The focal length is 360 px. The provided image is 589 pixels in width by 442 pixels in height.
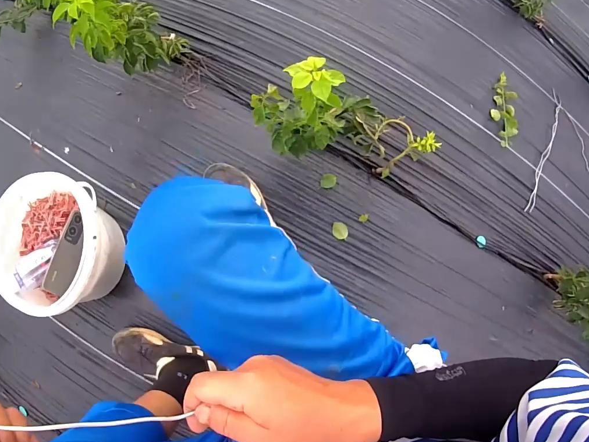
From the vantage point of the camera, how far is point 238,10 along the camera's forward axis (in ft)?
2.714

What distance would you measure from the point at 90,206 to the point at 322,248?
48.6 centimetres

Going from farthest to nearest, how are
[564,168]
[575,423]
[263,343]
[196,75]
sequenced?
[564,168] → [196,75] → [263,343] → [575,423]

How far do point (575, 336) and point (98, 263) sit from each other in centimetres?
120.4

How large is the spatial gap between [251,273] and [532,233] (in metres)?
0.868

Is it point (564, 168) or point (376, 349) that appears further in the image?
point (564, 168)

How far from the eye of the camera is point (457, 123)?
86.3 centimetres

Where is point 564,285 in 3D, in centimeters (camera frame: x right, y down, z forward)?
(68.1, 15.6, 70.6)

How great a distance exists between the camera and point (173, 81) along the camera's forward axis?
784 millimetres

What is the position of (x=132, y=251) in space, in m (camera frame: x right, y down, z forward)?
(-0.151, 0.027, 0.309)

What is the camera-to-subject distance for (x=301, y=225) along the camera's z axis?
0.780m

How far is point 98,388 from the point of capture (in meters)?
0.659

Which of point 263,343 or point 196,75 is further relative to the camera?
point 196,75

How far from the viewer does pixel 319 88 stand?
418mm

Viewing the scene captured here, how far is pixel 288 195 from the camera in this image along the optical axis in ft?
2.577

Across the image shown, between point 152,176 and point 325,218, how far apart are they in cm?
40.0

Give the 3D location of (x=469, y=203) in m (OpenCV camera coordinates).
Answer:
(0.440, -0.049, 0.825)

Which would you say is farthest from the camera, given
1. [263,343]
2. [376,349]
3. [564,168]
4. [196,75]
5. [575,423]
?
[564,168]

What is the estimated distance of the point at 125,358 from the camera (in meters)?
0.655

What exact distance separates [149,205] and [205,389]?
0.174 meters

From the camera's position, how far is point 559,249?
82.3 cm

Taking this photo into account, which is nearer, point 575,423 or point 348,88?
point 575,423

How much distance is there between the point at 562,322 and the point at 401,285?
528 millimetres
